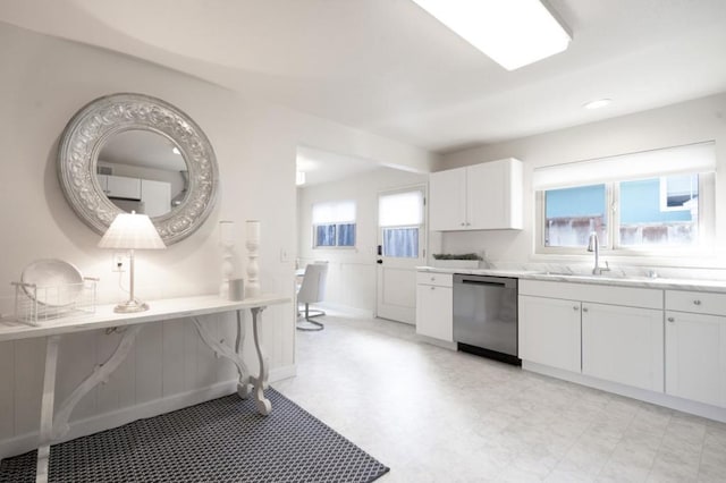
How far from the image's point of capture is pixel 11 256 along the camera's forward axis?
6.03 ft

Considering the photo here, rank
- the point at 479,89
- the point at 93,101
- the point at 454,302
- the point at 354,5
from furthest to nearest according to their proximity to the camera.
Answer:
the point at 454,302 > the point at 479,89 > the point at 93,101 > the point at 354,5

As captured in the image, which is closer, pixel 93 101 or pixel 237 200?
pixel 93 101

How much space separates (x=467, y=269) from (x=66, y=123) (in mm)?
3585

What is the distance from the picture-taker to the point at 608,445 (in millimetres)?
1957

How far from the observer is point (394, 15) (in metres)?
1.76

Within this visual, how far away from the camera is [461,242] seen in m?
4.31

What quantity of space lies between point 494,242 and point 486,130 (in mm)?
1260

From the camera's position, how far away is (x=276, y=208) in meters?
2.91

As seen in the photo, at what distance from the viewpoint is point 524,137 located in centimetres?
374

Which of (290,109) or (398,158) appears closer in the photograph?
(290,109)

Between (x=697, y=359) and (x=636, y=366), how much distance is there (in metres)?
0.34

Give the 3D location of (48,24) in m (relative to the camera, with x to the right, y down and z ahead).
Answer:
(-1.71, -1.18, 1.84)

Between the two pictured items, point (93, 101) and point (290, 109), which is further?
point (290, 109)

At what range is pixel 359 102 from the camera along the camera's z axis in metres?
2.86

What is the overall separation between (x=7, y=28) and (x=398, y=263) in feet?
14.4

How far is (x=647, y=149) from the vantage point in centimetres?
296

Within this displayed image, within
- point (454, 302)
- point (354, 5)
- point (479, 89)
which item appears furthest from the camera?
point (454, 302)

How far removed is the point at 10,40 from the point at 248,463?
8.58 feet

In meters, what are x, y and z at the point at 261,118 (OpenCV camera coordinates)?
(-0.85, -1.03, 2.82)

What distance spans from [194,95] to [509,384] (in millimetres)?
3340

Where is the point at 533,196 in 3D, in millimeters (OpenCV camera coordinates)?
(1855, -487, 3670)

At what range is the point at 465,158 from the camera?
430cm
